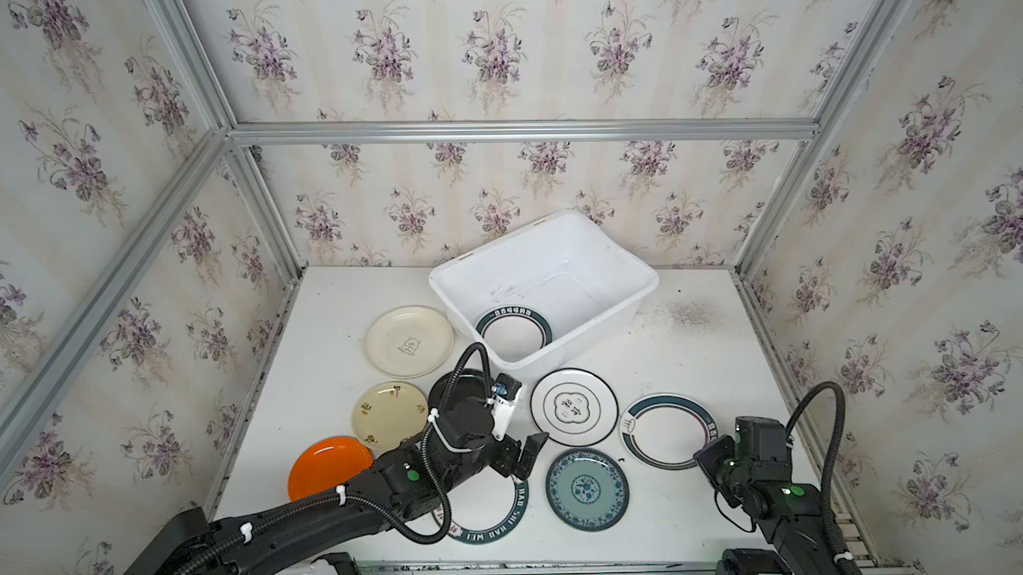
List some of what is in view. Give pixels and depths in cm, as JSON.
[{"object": "cream bear plate", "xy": [406, 341], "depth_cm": 108.1}, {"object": "white plate with quatrefoil", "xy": [574, 407], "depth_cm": 97.3}, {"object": "aluminium frame post", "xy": [251, 175], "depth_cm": 102.8}, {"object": "beige plate with calligraphy", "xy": [383, 411], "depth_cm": 97.0}, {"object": "green Hao Wei plate", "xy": [490, 505], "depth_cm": 84.0}, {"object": "black glossy plate", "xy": [465, 401], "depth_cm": 61.9}]
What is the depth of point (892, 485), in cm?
82.4
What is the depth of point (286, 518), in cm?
47.2
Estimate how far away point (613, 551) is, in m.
0.814
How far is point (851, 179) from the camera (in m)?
0.935
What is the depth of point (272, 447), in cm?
91.2
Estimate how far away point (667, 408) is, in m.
0.965
